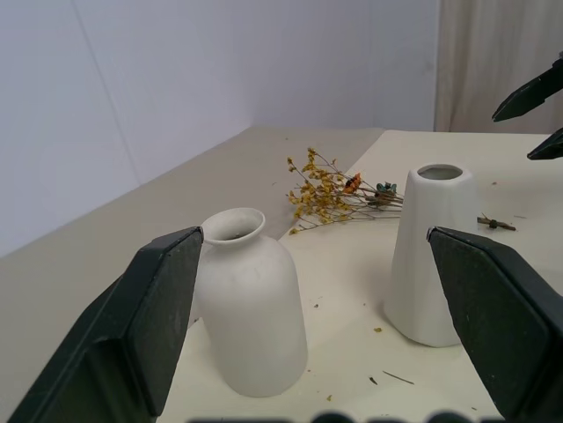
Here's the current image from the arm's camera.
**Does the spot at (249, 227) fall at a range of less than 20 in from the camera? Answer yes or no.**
yes

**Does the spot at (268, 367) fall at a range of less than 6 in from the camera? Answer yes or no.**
no

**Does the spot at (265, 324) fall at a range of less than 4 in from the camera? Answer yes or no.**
no

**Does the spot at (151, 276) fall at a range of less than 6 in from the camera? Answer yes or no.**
yes

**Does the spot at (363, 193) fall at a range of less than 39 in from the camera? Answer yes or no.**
yes

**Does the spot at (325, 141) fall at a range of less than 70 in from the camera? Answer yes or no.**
yes

